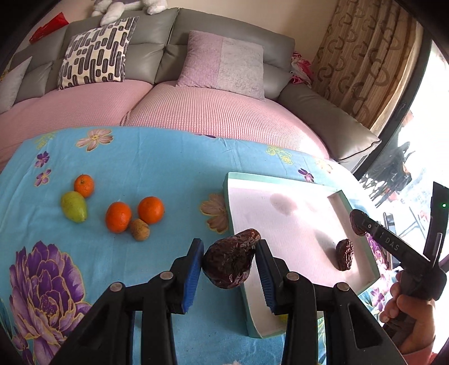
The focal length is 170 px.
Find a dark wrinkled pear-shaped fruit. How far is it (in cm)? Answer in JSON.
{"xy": [226, 261], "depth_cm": 9.9}
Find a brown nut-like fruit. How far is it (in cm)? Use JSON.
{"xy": [139, 228], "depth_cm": 18.2}
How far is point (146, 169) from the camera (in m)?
0.264
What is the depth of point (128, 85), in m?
0.540
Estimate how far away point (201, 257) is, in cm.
10.6
